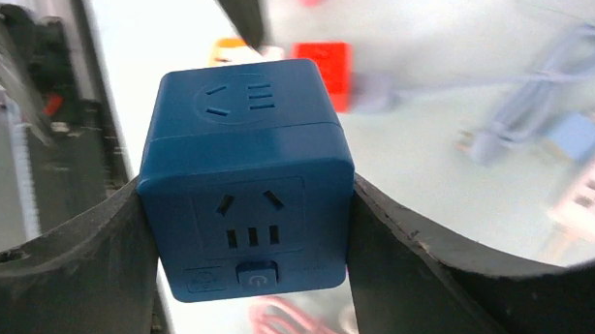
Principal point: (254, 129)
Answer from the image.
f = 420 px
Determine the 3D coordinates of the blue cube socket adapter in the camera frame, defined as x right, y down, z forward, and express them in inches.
(-0.1, 0.6, 4.4)

